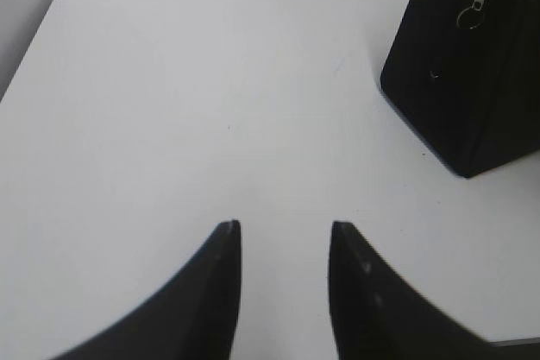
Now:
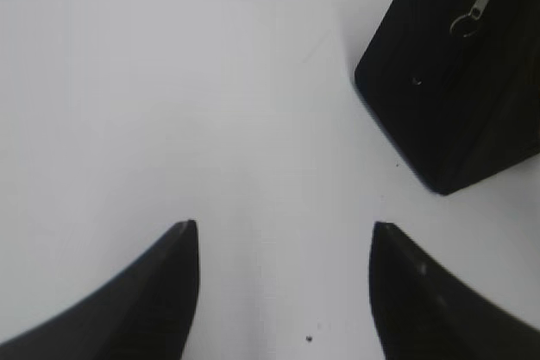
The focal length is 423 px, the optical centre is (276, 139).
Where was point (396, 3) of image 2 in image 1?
[410, 8]
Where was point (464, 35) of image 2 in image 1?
[469, 26]
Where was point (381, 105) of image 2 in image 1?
[405, 103]
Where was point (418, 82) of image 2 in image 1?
[435, 76]
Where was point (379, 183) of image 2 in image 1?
[405, 169]
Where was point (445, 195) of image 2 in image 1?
[469, 178]
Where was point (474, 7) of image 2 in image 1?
[475, 1]
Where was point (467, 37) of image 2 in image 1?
[472, 27]
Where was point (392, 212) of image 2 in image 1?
[418, 194]
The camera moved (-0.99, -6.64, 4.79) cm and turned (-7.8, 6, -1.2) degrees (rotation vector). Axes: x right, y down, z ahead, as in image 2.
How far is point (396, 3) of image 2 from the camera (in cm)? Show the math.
In image 1: (410, 8)
Lens distortion: small
With the camera's turn undone = (410, 8) rotated by (7.8, -6, 1.2) degrees = (372, -51)
Disparity in y = -51 - 3 = -54 px
Pixels from centre = -51 - 139 = -190 px
Depth = (focal length * move down - pixels from centre * move ahead) / disparity = (423 * (-6.64) - (-190) * 4.79) / (-54) = (-2808.72 - (-910.1)) / (-54) = -1898.62 / (-54) = 35.2 cm
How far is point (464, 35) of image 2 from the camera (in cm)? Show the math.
In image 1: (469, 26)
Lens distortion: small
With the camera's turn undone = (469, 26) rotated by (7.8, -6, 1.2) degrees = (428, -28)
Disparity in y = -28 - 35 = -63 px
Pixels from centre = -28 - 139 = -167 px
Depth = (focal length * move down - pixels from centre * move ahead) / disparity = (423 * (-6.64) - (-167) * 4.79) / (-63) = (-2808.72 - (-799.93)) / (-63) = -2008.79 / (-63) = 31.9 cm
